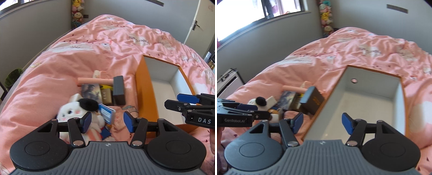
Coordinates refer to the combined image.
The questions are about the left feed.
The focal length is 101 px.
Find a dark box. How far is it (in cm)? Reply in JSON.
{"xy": [118, 89], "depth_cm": 32.2}
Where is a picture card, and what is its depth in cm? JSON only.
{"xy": [91, 91], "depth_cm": 32.1}
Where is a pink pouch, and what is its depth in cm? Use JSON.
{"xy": [118, 121], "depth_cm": 32.5}
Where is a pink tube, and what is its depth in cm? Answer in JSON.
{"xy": [94, 80], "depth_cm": 35.2}
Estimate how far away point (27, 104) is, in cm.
16.9
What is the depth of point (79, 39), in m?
0.57
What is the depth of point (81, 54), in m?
0.39
